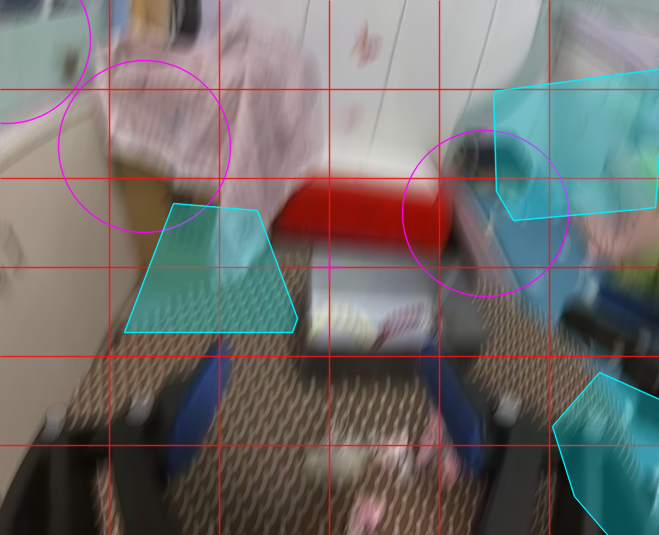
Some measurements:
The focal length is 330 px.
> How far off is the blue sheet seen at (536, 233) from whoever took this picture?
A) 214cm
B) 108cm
B
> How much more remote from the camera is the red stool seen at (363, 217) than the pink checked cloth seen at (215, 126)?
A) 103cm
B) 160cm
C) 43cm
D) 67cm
D
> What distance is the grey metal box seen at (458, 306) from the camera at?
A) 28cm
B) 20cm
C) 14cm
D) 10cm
A
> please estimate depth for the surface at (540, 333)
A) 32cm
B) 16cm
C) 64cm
A
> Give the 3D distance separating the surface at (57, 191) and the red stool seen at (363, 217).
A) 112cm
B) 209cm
A
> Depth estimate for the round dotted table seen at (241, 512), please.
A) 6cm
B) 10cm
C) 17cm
C
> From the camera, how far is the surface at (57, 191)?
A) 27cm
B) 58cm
B
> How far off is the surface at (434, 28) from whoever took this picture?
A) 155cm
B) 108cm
B
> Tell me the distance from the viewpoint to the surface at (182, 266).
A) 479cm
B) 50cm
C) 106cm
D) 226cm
C
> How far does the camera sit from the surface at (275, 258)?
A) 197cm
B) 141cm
B
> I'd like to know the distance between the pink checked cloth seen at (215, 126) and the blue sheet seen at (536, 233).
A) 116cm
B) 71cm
A
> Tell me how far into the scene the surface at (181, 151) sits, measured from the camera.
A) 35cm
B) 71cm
B
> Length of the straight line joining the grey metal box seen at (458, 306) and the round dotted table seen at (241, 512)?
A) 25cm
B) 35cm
A
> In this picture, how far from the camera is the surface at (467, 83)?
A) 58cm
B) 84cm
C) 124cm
C
